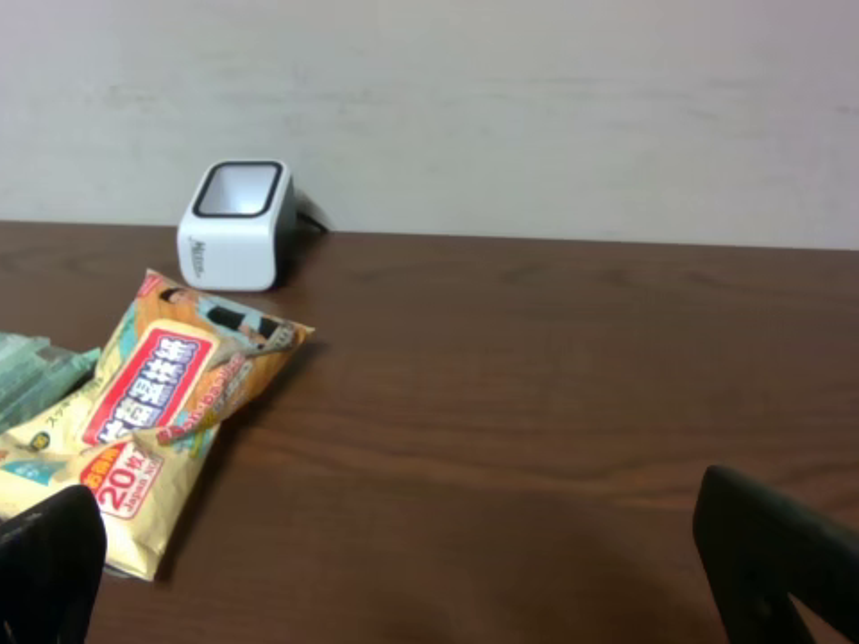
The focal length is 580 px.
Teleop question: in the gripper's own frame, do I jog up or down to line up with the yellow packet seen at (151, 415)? down
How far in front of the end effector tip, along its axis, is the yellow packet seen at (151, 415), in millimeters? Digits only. 191
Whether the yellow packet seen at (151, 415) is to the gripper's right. No
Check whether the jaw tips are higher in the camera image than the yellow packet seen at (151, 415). No
